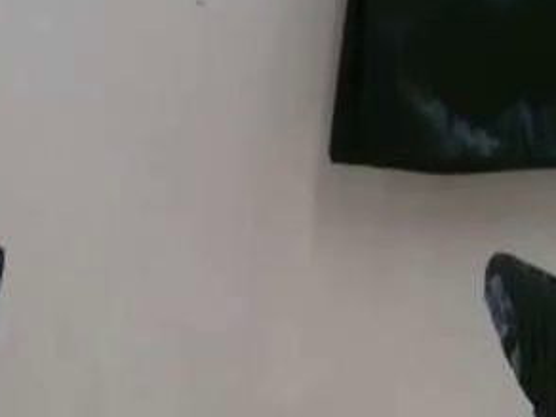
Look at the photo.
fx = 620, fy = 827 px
In this image, is point (503, 158) over 40 in away from the camera? Yes or no?

no

In this image, is point (206, 31) over 30 in away from the camera? Yes or no?

no

In this image, is point (452, 195) over 30 in away from the camera? Yes or no?

no

In this image, is point (71, 2) over 40 in away from the camera? Yes or no?

no

In this image, is point (141, 178) over 12 in away from the camera? Yes or no?

yes

In this image, is point (84, 8) over 10 in away from the camera? Yes or no?

yes

Need depth of point (290, 252) from the camera. Measure in inches. A rough figure will do.

I'd say 23 in.

I'd like to know the distance between point (452, 195) and point (290, 252). Measure in inches. A rough figure will do.

roughly 6 in

